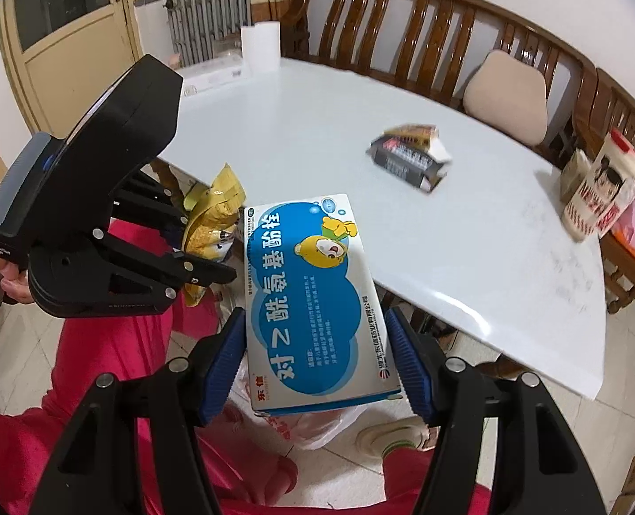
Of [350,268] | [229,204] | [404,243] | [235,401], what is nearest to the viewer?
[350,268]

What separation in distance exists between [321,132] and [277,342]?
375 millimetres

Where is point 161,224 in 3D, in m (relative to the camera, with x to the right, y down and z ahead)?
(-0.110, -0.022, 0.168)

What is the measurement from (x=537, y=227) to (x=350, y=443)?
64.8cm

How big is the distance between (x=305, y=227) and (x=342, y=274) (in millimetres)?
32

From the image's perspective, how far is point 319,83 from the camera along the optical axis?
51.3 cm

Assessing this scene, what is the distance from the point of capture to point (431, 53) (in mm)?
956

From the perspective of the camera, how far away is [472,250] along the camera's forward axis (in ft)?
0.933

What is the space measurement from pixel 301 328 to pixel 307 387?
0.025 m

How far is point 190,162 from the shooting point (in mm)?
359

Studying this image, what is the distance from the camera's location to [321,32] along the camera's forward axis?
1.188m

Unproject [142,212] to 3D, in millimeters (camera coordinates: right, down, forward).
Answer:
(-120, -29, 156)

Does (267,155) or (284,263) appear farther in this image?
(267,155)

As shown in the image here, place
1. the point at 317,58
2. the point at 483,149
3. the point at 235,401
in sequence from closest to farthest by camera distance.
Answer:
the point at 483,149 < the point at 235,401 < the point at 317,58

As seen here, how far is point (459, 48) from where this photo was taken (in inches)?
34.42

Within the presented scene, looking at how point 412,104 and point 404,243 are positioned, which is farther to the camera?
point 412,104

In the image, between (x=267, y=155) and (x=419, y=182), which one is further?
(x=267, y=155)

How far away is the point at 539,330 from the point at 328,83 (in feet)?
1.972

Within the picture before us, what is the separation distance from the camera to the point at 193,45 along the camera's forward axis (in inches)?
35.02

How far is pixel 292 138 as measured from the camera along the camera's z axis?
0.388 metres

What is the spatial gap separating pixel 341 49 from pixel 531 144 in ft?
3.600

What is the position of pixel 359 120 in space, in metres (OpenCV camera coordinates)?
(0.073, -0.237, 0.425)

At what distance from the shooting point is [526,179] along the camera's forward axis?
0.372 metres
